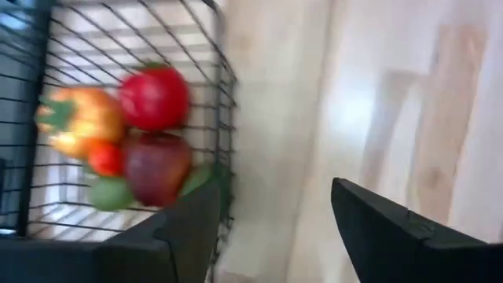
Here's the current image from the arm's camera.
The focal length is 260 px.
1. Measuring the gap starting at the gripper and ending at the small green fruit at (111,196), which direction would the ruler point, from the camera's view, left or right?
A: right B: left
B: left
2. From the camera's own point of view, is the yellow-orange pepper at (95,122) toward its right or left?
A: left B: right
A: left
3. As the wrist camera sees it, which direction, left or right, brings the gripper toward contact with the small green fruit at (111,196)?
A: right B: left
B: left
4. If the gripper must move away from the yellow-orange pepper at (95,122), should it shift right or left in this view?
A: right B: left
A: right
